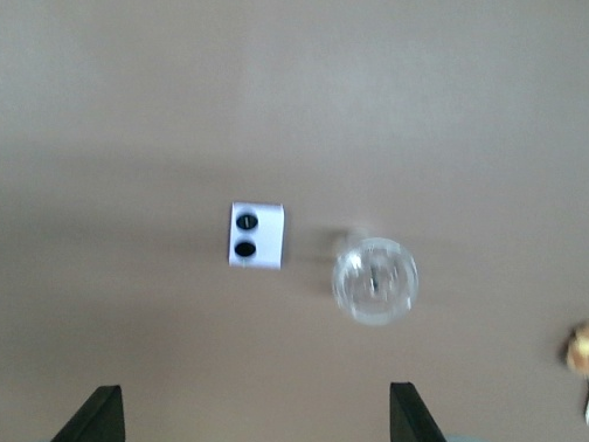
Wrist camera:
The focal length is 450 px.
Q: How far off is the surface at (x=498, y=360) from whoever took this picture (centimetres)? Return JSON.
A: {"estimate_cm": 70.3}
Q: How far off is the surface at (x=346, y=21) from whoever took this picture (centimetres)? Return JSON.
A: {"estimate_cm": 59.6}
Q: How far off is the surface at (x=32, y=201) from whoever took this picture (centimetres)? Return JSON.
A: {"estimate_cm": 64.7}
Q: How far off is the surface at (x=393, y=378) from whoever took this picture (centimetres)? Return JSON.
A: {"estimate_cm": 71.0}
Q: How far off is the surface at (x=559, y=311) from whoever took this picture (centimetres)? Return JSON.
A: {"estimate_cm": 68.5}
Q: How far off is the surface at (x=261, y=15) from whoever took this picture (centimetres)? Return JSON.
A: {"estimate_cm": 59.5}
